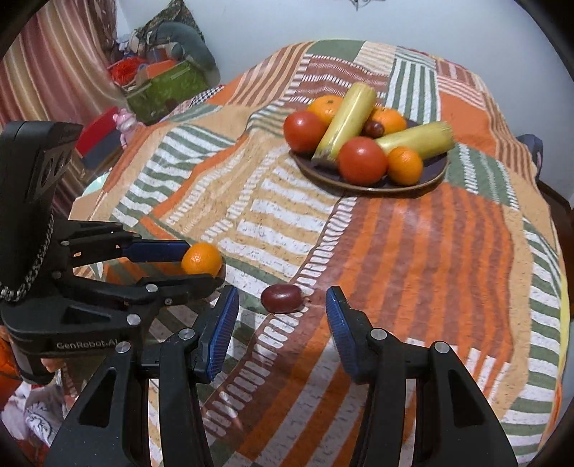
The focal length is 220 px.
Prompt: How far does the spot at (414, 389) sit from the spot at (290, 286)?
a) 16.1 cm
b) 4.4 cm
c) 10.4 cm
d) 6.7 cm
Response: c) 10.4 cm

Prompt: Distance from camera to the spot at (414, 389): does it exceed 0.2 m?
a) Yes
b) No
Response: b) No

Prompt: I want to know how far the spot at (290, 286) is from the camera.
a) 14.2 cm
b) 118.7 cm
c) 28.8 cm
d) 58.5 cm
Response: a) 14.2 cm

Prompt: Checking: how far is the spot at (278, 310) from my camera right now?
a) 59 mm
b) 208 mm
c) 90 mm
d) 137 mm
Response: d) 137 mm

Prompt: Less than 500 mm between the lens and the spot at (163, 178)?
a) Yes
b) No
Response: a) Yes

